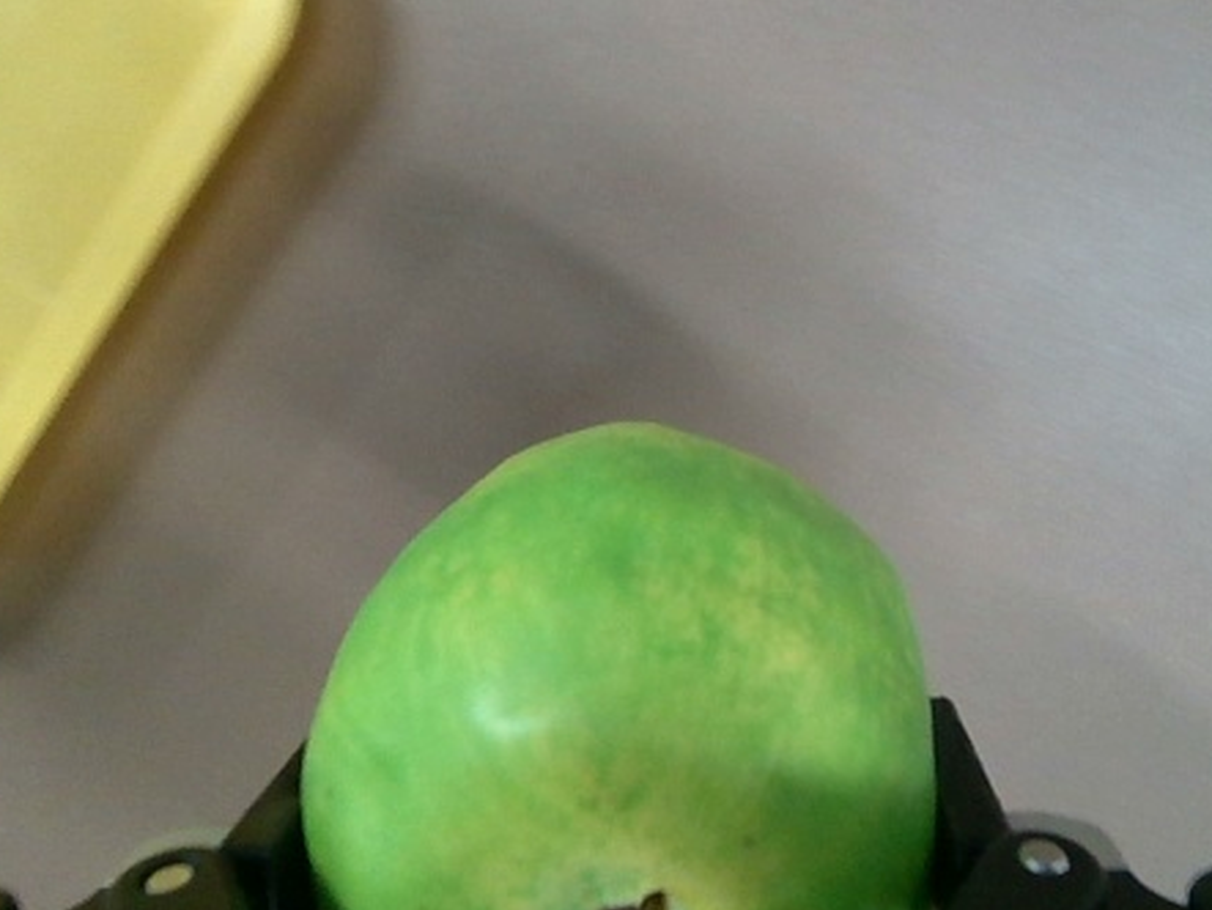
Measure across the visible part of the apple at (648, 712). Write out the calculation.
Physical span ≈ 7.3 cm
Endpoints: (316, 712), (928, 712)
Span in the image = 928 − 316 = 612 px
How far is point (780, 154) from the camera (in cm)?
27.8
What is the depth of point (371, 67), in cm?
29.0
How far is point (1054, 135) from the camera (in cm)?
26.8
